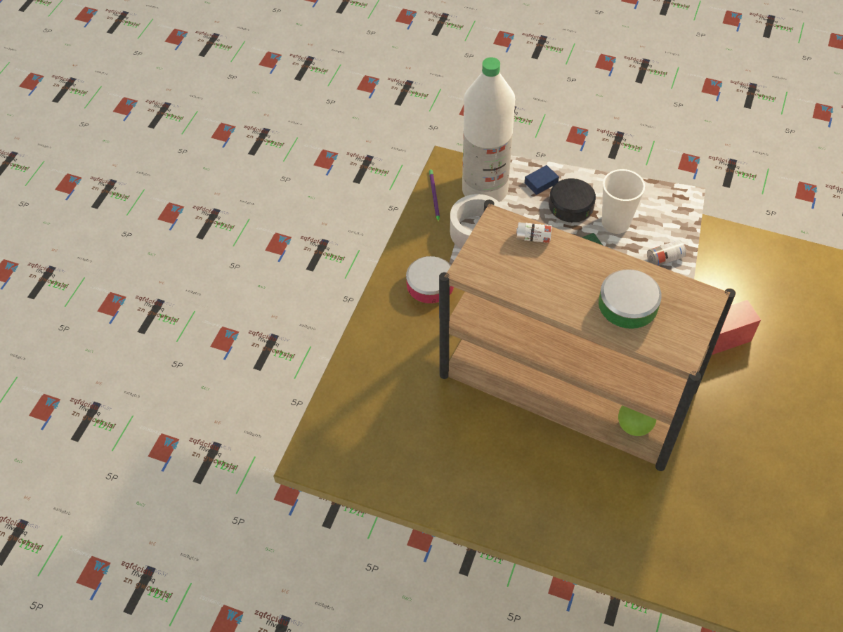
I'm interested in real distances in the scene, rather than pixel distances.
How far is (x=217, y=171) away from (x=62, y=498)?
1.139 m

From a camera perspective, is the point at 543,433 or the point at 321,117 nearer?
the point at 543,433

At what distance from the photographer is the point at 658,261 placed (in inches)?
73.05

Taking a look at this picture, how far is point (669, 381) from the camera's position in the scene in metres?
1.574

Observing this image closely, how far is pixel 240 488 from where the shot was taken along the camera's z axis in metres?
2.654

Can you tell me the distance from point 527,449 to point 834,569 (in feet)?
1.612

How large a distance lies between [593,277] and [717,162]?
190.3 centimetres

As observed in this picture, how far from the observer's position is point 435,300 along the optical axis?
5.998ft

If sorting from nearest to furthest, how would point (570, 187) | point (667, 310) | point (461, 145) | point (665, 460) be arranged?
point (667, 310)
point (665, 460)
point (570, 187)
point (461, 145)

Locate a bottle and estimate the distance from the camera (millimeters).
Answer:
(487, 133), 1809 millimeters

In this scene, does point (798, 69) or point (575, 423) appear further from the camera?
point (798, 69)

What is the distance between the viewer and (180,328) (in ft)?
9.631

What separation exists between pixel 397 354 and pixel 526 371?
8.77 inches

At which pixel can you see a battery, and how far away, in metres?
[534, 232], 1.544 metres

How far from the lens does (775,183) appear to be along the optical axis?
320.1cm

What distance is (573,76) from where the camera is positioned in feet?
11.423

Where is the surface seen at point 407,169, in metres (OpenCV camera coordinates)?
(-0.045, -0.458, 3.260)

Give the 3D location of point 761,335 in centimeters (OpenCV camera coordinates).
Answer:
(58.5, 3.3, 179.4)

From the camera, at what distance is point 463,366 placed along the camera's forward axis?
174.9cm
